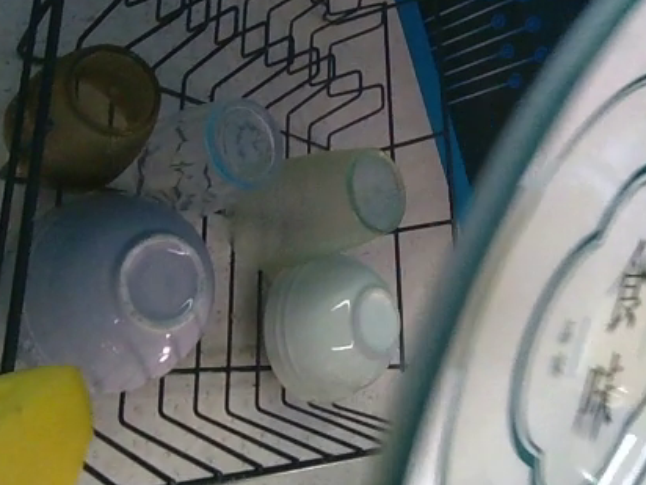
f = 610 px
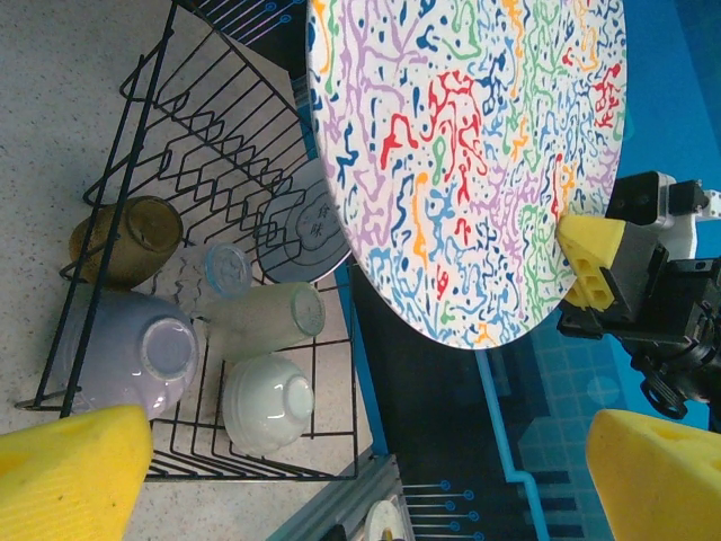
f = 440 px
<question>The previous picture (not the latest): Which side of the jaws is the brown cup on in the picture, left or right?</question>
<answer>left</answer>
